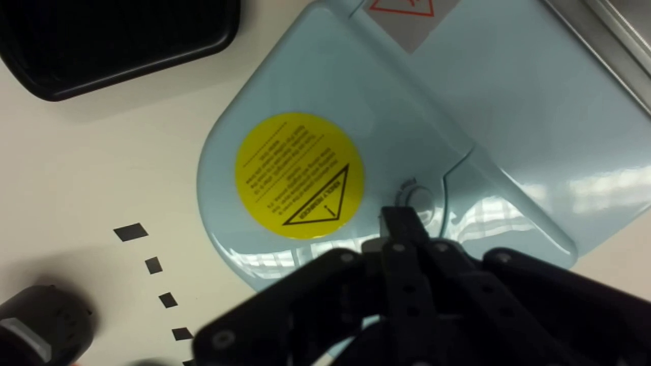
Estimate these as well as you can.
**Before the grasp: does the yellow sticker near (299,168) fit within a 8.8cm grip aperture?**
Yep

